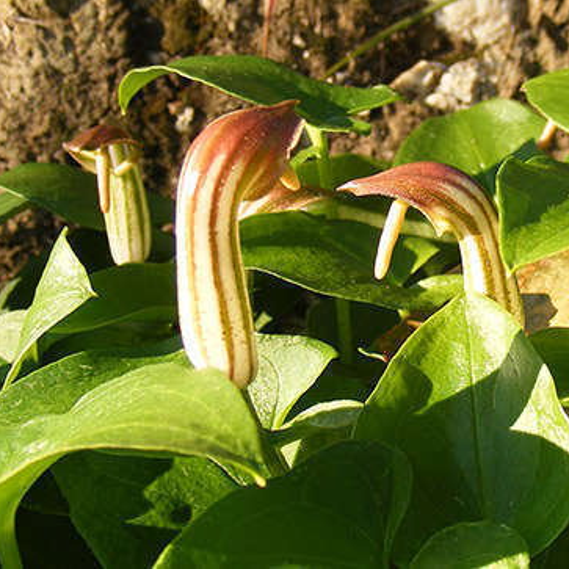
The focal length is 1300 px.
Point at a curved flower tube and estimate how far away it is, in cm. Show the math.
Position in the image: (215, 235)
Endpoints: (199, 367), (246, 110)
Size in the image = √((246 − 199)² + (367 − 110)²) = 261 px
Real size ≈ 3.8 cm
Distance from the camera = focal length × real size / size in the image = 1300 × 3.8 / 261 = 18.9 cm
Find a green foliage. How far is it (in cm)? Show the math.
Position in the image: (268, 90)
Endpoints: (130, 71), (397, 99)
Size in the image = √((397 − 130)² + (99 − 71)²) = 268 px
Real size ≈ 5.8 cm
Distance from the camera = focal length × real size / size in the image = 1300 × 5.8 / 268 = 28.1 cm
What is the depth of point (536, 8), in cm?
38.0
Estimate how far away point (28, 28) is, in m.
0.355
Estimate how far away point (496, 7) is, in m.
0.376
